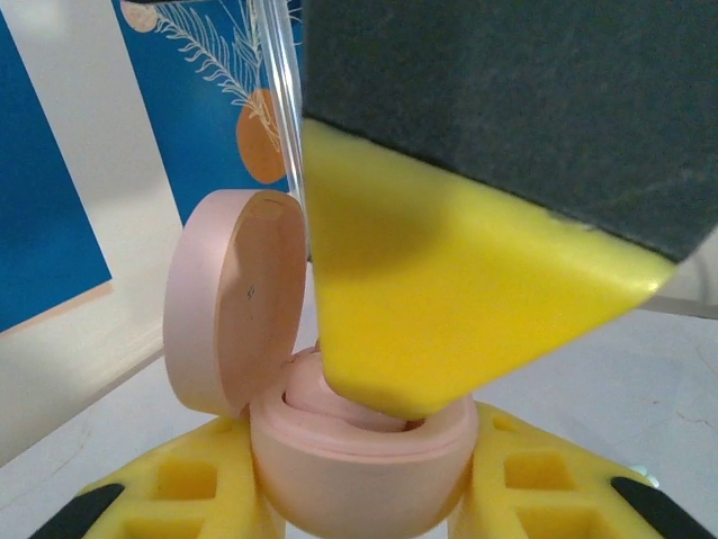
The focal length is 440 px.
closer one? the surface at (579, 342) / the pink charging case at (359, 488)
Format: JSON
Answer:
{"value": "pink charging case at (359, 488)"}
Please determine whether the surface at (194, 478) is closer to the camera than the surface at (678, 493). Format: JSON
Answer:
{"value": true}
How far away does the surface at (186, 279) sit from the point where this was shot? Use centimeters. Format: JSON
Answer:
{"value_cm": 6}
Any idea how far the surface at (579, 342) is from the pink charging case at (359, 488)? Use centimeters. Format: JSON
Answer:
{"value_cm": 55}
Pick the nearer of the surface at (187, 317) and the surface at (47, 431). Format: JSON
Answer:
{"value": "surface at (187, 317)"}
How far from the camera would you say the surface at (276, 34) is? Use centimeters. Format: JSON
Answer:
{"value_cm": 75}
